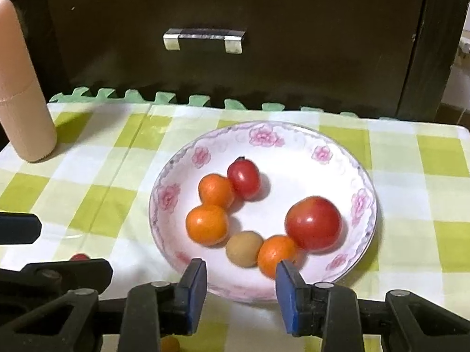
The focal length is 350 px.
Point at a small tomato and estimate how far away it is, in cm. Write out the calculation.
Position in the image: (245, 179)
Edges: (236, 159), (254, 198)
Span in pixels = √((254 − 236)² + (198 − 159)²) = 43 px
Real span ≈ 3.7 cm
Distance from the camera = focal length × real span ÷ span in pixels = 350 × 3.7 ÷ 43 = 30.1 cm
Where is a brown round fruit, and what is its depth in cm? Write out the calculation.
Position in the image: (244, 247)
Edges: (237, 265), (248, 231)
Span in pixels = √((248 − 237)² + (265 − 231)²) = 36 px
Real span ≈ 2.7 cm
Distance from the camera = focal length × real span ÷ span in pixels = 350 × 2.7 ÷ 36 = 26.3 cm
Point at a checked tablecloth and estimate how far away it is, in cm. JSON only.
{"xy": [448, 199], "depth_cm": 30.0}
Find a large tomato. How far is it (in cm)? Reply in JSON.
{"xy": [313, 224], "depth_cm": 24.8}
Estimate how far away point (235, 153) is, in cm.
33.9
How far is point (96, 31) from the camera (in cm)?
39.1
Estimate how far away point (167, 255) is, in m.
0.247
